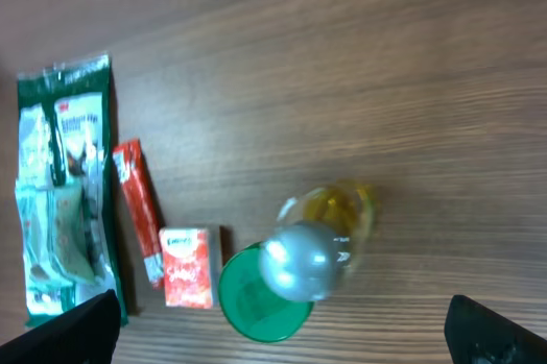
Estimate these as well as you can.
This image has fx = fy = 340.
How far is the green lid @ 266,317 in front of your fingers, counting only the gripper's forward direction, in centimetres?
9.7 centimetres
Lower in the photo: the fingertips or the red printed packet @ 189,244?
the fingertips
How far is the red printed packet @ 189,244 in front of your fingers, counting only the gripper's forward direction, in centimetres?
18.6 centimetres
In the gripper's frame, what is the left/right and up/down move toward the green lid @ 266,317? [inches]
left by 0.4 inches, down by 4.0 inches
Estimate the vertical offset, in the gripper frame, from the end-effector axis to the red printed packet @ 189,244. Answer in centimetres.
down by 10.5 centimetres
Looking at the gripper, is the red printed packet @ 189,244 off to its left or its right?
left
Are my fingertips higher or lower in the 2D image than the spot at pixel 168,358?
higher
